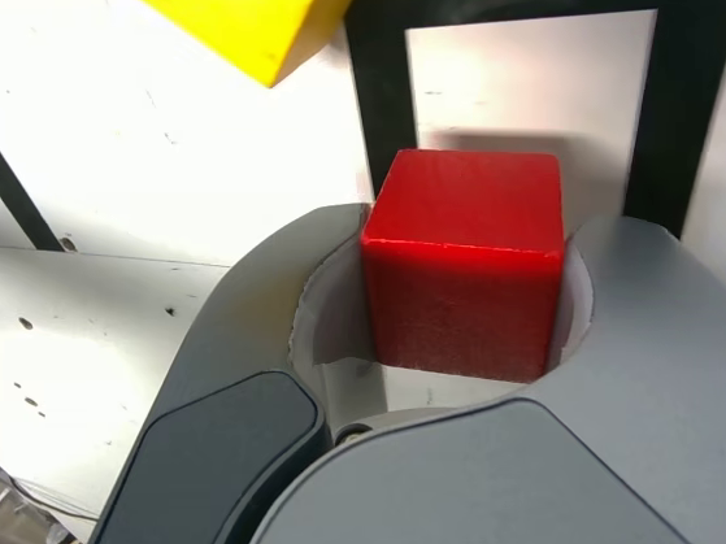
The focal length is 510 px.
### Give me the range from the camera to pixel (52, 13).
(A) 45.7 cm (B) 16.9 cm (C) 75.1 cm (D) 27.8 cm
B

### how much further is pixel (160, 352) than pixel (494, 55) from the cam
(A) 3.5 cm (B) 15.5 cm (C) 32.8 cm (D) 7.3 cm
B

### Tell me how much more distant pixel (373, 98) is than pixel (677, 105).
(A) 5.3 cm (B) 2.4 cm
B

